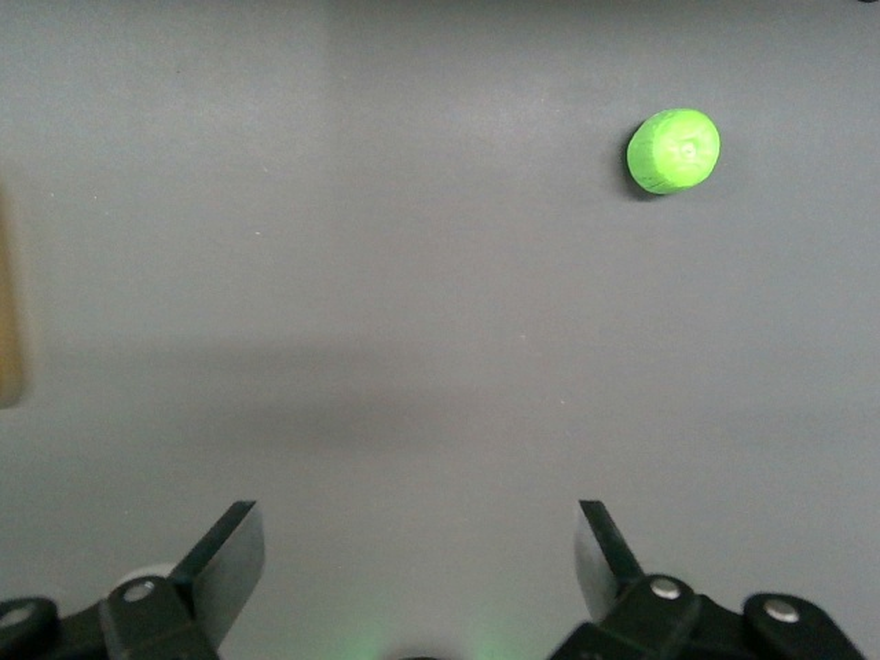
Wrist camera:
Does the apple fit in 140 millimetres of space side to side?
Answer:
yes
